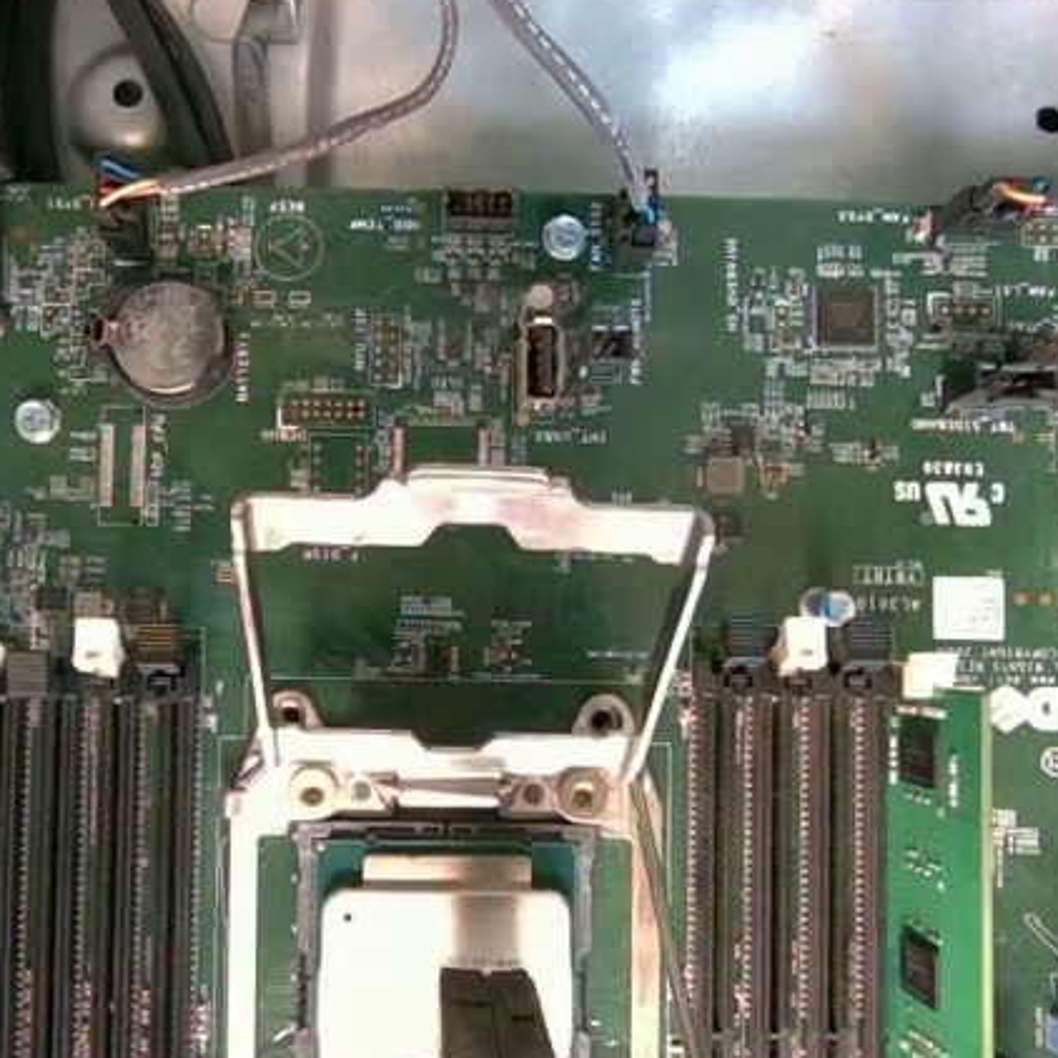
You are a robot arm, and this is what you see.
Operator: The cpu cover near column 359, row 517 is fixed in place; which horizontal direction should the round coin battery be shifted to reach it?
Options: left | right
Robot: right
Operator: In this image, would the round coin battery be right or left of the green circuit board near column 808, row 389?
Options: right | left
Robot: left
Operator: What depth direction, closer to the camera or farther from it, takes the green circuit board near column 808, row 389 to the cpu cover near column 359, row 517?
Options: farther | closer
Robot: closer
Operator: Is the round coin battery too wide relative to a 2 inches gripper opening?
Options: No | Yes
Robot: No
